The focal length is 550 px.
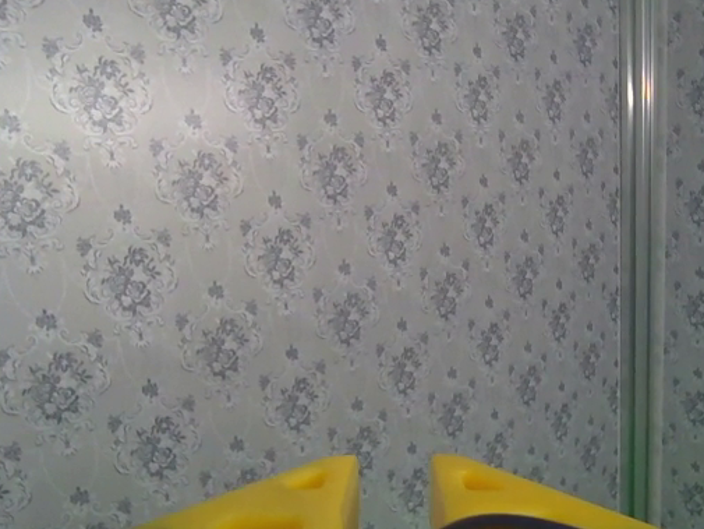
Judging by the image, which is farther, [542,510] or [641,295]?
[641,295]

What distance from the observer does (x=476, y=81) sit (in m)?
0.550

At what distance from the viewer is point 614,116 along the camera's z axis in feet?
2.188

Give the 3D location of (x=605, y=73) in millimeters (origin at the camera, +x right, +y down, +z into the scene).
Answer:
(309, -233, 651)

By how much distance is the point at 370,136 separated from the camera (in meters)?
0.493

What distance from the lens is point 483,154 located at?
563 millimetres

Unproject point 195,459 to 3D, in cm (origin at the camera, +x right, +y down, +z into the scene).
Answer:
(-12.3, 15.5, 43.6)

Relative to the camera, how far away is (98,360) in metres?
0.395

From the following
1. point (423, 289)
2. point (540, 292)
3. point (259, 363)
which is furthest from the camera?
point (540, 292)

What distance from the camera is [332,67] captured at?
1.540 feet

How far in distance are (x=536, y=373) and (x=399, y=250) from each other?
0.251m

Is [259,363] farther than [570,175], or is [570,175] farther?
[570,175]

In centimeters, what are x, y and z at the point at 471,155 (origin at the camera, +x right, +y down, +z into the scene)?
(12.3, -11.1, 55.5)

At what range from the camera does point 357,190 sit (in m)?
0.491

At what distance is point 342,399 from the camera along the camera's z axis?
500 mm

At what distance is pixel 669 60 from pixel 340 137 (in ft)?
1.459

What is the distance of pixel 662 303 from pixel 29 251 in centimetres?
69.8

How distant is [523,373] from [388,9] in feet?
1.353

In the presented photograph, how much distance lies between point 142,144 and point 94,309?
0.121 meters

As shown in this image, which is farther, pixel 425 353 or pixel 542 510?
pixel 425 353

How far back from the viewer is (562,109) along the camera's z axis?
61.8cm

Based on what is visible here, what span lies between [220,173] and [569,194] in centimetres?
41.5

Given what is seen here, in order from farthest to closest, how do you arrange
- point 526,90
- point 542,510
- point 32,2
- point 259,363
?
point 526,90 → point 259,363 → point 32,2 → point 542,510
